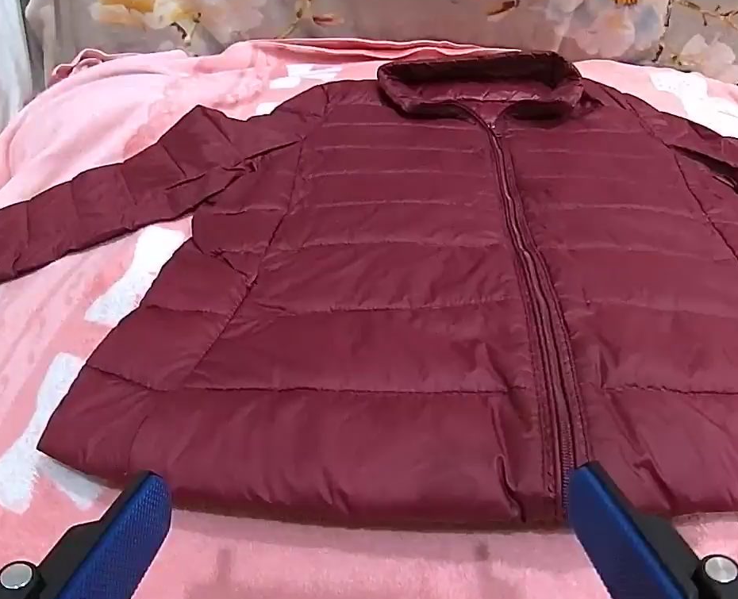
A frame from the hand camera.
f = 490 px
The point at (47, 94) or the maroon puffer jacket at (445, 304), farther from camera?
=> point at (47, 94)
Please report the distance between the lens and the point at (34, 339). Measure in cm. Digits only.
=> 29.9
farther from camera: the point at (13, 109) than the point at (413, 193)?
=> Yes.
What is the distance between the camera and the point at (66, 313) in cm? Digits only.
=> 31.7
